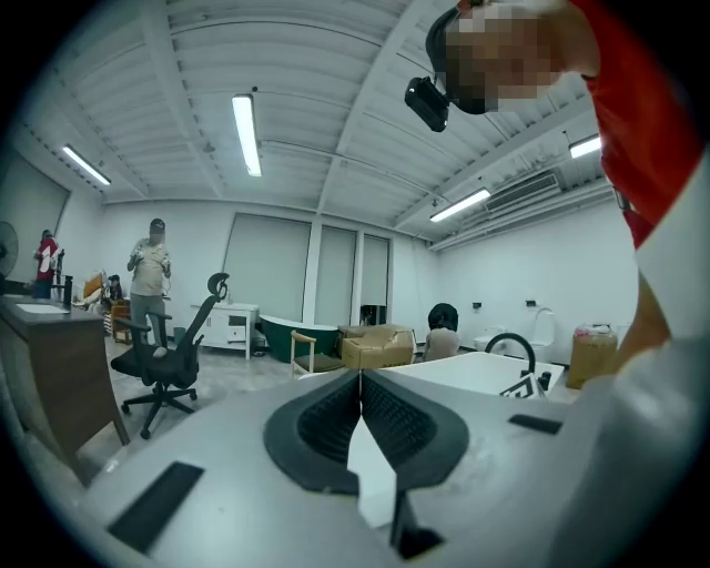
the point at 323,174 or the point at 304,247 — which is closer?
the point at 323,174

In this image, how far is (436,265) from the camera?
14.167 feet

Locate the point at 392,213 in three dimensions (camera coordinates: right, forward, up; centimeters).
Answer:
(78.6, 341.7, 151.1)

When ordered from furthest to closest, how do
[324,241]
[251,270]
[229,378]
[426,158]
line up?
[324,241] → [251,270] → [426,158] → [229,378]

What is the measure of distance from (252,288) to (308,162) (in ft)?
7.843

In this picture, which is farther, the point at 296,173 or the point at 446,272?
the point at 446,272

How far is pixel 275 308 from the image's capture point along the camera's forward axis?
2.994 metres

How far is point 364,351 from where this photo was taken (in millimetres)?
1875

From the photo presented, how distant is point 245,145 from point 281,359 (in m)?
2.893

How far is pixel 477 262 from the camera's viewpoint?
3241 millimetres

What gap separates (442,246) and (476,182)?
2.000 m

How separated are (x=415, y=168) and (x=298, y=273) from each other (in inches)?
107.16

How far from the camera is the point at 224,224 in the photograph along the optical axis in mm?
2673

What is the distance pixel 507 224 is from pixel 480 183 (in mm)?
1154

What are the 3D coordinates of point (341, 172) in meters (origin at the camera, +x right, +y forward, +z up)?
(-0.226, 2.308, 1.718)

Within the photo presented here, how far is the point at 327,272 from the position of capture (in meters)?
3.381

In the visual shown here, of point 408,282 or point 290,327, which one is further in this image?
point 408,282

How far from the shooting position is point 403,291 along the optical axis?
12.690 feet

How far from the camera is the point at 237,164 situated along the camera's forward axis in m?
1.969

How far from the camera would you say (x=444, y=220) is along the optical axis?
10.778ft

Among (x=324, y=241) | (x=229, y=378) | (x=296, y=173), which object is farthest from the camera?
(x=324, y=241)

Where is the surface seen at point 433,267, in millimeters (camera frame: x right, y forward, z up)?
(2084, 4260, 417)

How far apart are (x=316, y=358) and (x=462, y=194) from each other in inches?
131.83
